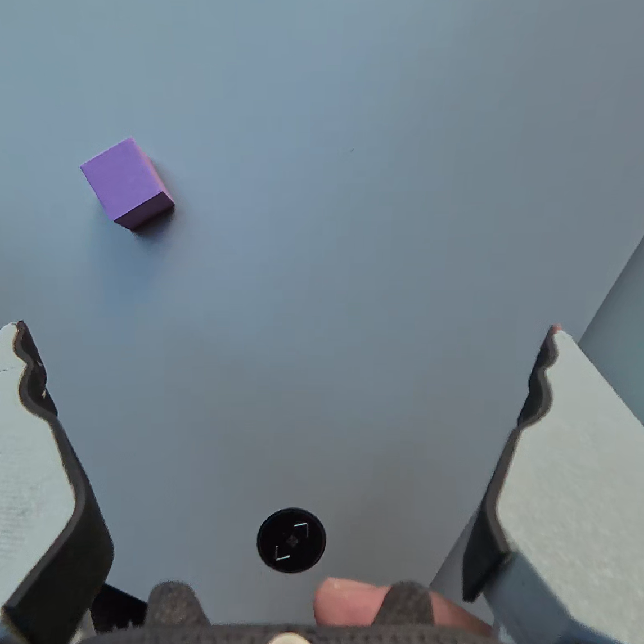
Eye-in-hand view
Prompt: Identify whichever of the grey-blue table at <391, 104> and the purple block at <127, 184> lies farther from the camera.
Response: The grey-blue table.

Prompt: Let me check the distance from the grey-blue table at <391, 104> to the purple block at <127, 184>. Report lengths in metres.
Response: 0.126 metres.

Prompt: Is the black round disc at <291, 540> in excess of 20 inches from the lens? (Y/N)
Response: N.

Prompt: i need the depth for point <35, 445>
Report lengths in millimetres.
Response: 77 millimetres.

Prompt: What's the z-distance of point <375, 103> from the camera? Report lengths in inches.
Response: 8.8 inches.

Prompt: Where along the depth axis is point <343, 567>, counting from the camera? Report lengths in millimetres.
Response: 228 millimetres.

